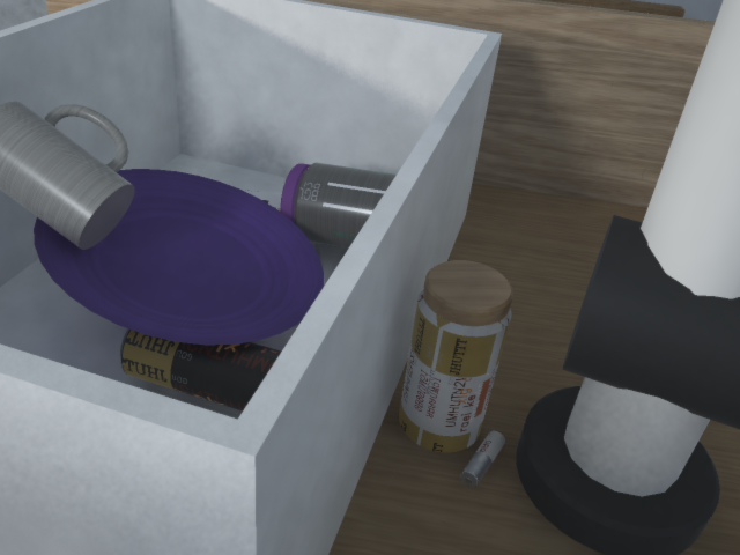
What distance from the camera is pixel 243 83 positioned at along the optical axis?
2.671 ft

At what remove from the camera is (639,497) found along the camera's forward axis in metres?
0.464

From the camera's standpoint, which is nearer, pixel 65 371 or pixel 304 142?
pixel 65 371

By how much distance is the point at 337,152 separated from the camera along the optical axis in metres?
0.826

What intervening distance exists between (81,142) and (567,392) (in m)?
0.536

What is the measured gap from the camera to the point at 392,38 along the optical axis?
0.732 metres

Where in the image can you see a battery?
(482, 459)

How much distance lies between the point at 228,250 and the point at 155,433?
0.405 m

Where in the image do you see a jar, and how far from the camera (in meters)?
(454, 354), 0.460 meters

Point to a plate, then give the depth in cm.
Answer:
[191, 263], 60.0 cm

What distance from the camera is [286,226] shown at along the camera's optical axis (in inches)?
26.33

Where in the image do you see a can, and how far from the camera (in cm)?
(199, 367), 51.0 cm

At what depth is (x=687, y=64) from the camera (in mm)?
798

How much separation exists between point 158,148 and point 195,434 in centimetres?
67.5

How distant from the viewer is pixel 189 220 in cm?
65.0

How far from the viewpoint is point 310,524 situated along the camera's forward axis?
35.8 centimetres

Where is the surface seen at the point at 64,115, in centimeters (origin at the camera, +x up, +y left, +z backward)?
(13.6, 25.5, -55.7)

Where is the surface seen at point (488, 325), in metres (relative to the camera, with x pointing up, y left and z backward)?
(-0.032, -0.079, -0.454)

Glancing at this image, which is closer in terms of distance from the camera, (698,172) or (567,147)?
(698,172)

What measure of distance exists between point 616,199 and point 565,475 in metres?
0.531

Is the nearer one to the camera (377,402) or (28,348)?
(377,402)
